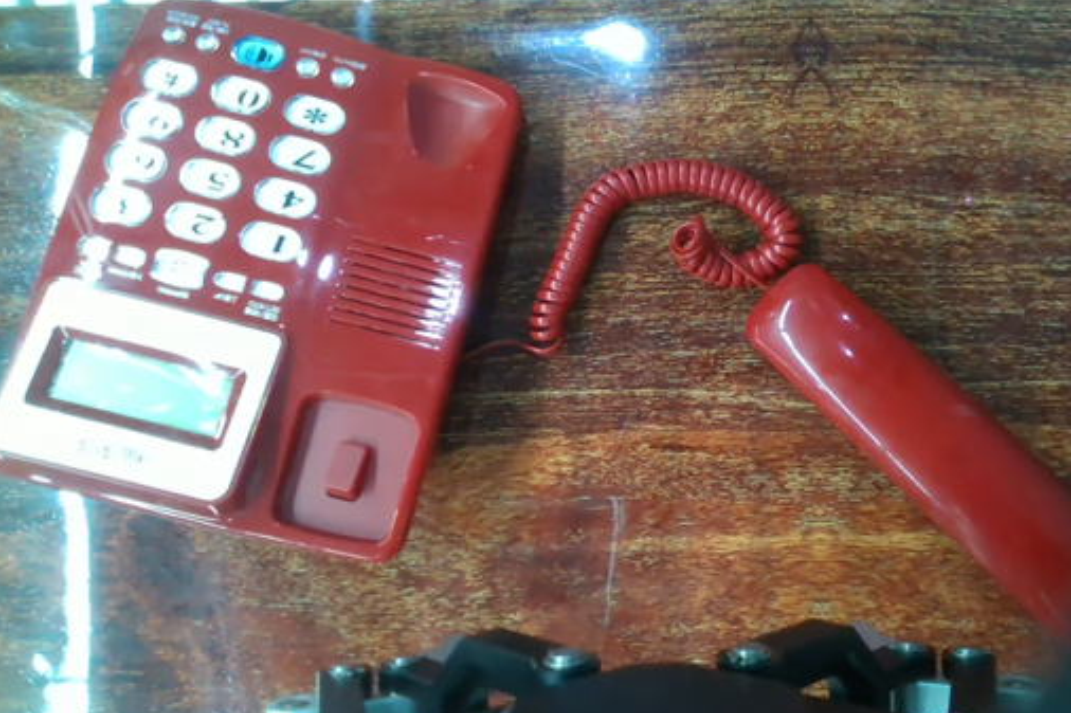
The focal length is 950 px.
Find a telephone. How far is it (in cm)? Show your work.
Position in the image: (244, 269)
Edge pixels: (59, 221), (462, 335)
Size in pixels = sqrt((462 - 59)^2 + (335 - 221)^2) = 419 px
Actual size ≈ 16.4 cm
Depth = focal length * actual size / size in pixels = 950 * 16.4 / 419 = 37.2 cm
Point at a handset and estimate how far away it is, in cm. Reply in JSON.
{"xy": [921, 451], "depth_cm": 38.8}
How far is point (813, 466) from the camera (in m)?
0.423
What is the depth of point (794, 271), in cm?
40.1
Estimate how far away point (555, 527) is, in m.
0.421
